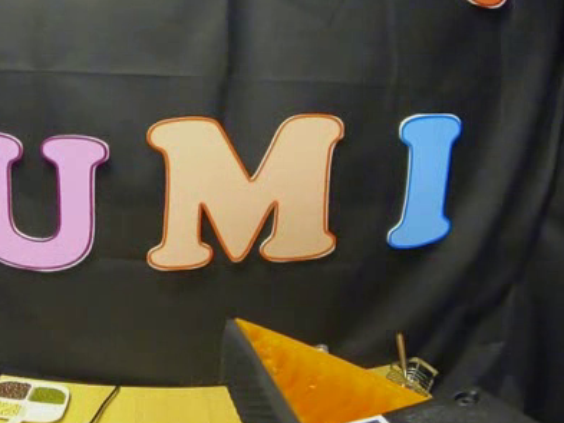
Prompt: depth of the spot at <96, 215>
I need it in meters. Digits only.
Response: 0.761

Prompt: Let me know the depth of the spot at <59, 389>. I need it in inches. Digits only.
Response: 31.1

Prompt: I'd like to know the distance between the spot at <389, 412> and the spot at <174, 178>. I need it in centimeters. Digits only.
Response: 71.1

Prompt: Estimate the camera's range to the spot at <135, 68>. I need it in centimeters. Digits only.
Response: 71.8

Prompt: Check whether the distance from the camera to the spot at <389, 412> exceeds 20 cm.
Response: No

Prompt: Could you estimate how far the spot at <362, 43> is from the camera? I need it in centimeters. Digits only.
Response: 80.0

